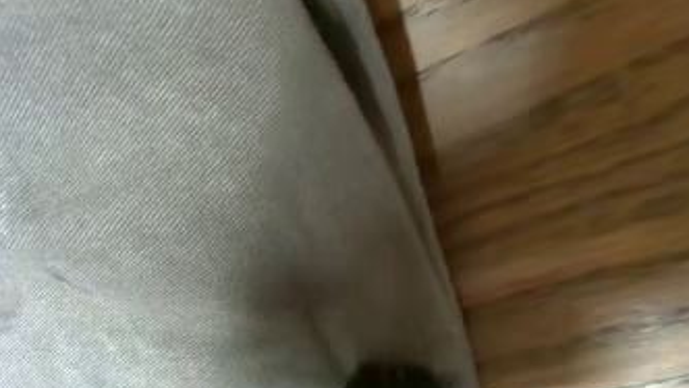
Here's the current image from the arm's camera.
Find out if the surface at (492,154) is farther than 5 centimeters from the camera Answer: yes
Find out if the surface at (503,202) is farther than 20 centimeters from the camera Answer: no
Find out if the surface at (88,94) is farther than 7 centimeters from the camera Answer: yes
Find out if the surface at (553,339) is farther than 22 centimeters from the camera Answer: no
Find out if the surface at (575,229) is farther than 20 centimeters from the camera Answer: no
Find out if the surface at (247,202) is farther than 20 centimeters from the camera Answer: no
